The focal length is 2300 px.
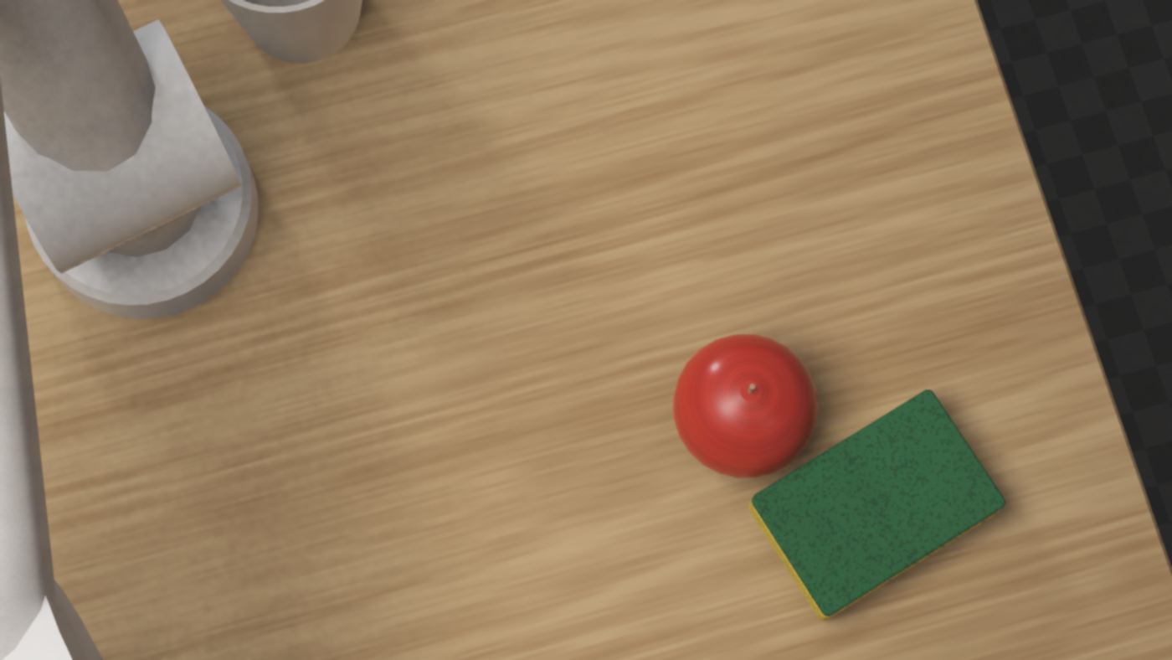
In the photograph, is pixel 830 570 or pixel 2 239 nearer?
pixel 2 239

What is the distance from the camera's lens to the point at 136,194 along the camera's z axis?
103.4 cm

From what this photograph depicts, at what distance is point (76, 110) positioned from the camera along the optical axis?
983 mm

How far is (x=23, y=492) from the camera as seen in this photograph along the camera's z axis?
86.4cm

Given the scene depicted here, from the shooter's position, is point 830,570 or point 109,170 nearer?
point 109,170

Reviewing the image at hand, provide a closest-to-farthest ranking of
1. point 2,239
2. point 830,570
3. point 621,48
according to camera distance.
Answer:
point 2,239
point 830,570
point 621,48

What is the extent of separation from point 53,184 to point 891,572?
0.43 metres

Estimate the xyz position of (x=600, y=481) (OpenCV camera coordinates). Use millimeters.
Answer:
(7, 75, 1135)

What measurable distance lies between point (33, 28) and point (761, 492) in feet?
1.34

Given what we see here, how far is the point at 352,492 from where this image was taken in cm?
113.2

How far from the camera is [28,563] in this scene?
0.87m

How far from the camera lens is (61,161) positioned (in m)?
1.02

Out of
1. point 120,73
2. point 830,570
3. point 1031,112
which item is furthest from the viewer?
point 1031,112

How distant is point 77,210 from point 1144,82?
1240mm

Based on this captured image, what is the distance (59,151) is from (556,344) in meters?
0.27

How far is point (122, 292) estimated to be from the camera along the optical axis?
1.12 m

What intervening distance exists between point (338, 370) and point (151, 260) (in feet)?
0.35

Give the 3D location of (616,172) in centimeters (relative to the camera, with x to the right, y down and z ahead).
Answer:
(1.6, -8.0, 117.4)

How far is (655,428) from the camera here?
1.14 metres

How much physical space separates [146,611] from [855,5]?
1.558ft

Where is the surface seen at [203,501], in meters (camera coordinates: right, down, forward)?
(-0.188, 0.084, 1.130)

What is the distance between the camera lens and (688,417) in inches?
43.03

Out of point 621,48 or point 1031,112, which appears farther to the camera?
point 1031,112
